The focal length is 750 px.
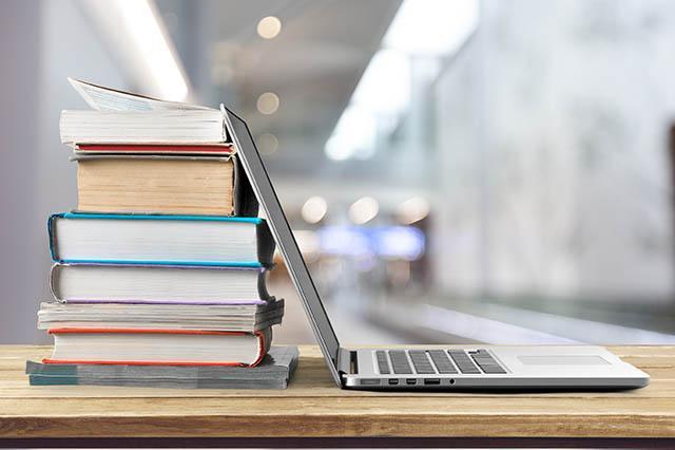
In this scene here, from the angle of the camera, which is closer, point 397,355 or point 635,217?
point 397,355

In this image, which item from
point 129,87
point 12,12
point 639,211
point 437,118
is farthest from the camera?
point 437,118

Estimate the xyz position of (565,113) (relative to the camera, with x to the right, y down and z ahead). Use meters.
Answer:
(2.90, -1.41, 9.48)

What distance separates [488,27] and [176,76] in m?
7.95

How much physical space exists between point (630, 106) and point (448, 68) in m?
4.16

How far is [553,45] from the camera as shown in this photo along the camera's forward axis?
9.78 m

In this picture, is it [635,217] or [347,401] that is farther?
[635,217]

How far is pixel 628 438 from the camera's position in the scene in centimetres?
66

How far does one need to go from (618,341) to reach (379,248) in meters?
7.06

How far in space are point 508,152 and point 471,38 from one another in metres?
2.01

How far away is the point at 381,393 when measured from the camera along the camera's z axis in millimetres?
753

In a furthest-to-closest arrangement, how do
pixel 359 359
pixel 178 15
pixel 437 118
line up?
pixel 437 118 → pixel 178 15 → pixel 359 359

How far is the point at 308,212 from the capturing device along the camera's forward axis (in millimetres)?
14398

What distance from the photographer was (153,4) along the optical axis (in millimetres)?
3717

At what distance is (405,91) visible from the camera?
11.9 m

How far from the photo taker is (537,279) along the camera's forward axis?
968cm

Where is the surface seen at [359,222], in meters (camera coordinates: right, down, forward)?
(0.36, -0.04, 12.48)

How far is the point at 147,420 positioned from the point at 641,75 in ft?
29.0

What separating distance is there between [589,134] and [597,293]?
78.4 inches

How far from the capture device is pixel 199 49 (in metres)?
5.90

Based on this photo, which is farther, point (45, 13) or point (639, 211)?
point (639, 211)

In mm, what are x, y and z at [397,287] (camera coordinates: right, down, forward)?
(1058, 1114, 13266)

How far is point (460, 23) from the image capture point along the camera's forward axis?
450 inches
